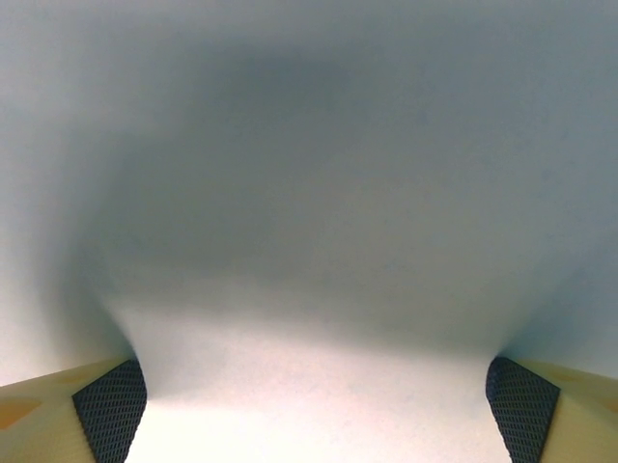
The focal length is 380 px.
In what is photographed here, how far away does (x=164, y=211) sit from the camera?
0.248 ft

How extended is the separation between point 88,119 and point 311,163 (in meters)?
0.042

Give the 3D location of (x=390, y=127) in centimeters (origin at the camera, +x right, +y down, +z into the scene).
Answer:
(1.5, -2.0, 6.9)

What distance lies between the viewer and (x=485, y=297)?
0.083 metres

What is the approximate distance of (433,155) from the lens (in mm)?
71

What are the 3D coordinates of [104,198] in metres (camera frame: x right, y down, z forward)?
(-0.041, -0.007, 0.074)

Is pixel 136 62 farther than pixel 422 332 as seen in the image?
No

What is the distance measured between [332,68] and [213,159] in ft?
0.090

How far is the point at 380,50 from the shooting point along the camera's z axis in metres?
0.064

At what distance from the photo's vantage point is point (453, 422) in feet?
0.321

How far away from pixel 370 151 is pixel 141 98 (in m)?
0.043

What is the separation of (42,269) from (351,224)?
0.067 m

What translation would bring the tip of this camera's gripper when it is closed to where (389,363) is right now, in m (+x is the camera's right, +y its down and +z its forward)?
(0.018, -0.004, -0.003)

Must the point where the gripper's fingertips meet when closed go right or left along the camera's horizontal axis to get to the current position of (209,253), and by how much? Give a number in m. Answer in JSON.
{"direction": "left", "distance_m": 0.023}

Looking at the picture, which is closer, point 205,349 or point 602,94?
point 602,94

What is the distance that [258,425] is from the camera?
0.098m

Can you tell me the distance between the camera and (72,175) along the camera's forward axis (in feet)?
0.238

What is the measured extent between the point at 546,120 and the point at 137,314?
3.64 inches

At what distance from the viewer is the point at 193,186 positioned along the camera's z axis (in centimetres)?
7.4

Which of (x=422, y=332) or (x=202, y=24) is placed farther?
(x=422, y=332)

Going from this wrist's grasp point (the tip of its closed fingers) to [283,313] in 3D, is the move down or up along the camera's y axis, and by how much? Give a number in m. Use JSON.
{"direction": "up", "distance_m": 0.017}

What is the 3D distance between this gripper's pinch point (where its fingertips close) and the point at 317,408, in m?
0.010

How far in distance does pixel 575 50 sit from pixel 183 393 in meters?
0.109

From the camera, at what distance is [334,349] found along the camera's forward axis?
0.291ft

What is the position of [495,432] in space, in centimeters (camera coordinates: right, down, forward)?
(4.9, 5.2, 9.9)
